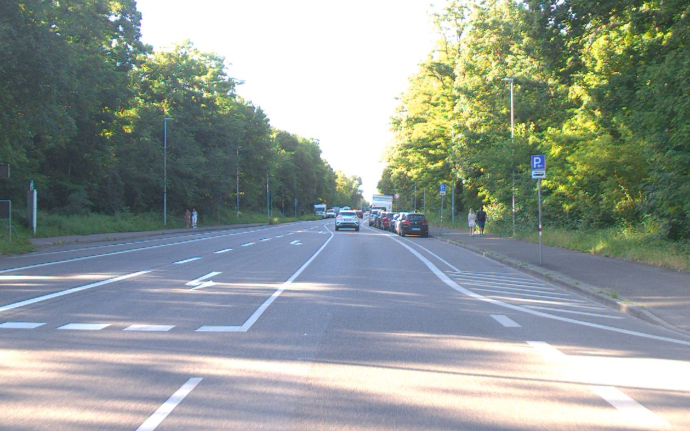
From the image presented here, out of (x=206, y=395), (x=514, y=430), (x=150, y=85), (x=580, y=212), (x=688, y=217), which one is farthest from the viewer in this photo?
(x=150, y=85)

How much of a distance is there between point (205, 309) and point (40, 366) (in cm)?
512

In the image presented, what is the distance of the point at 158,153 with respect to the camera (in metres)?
72.0

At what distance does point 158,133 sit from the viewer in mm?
75965

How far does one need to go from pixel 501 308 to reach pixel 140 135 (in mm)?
61031

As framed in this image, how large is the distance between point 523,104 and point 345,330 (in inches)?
1770

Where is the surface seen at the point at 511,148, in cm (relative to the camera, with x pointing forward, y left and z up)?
(5009, -953, 367)

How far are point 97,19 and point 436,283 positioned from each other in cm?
5052

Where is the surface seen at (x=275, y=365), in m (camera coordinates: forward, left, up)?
(8.88, 0.69, -1.42)

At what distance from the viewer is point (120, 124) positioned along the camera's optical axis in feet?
220

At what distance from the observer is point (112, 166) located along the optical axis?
66326 mm

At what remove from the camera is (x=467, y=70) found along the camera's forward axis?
65429mm

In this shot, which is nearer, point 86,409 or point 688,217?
point 86,409

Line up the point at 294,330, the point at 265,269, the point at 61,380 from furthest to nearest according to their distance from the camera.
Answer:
1. the point at 265,269
2. the point at 294,330
3. the point at 61,380

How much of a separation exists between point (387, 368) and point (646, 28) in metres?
18.0

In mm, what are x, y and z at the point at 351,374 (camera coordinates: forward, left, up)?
(8404, -65, -1440)

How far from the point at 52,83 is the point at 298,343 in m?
20.3

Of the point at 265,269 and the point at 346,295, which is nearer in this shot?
the point at 346,295

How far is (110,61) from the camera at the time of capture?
6426 centimetres

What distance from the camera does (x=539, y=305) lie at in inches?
603

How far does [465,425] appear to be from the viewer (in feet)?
21.1

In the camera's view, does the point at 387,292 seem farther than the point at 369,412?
Yes

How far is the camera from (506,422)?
653 centimetres
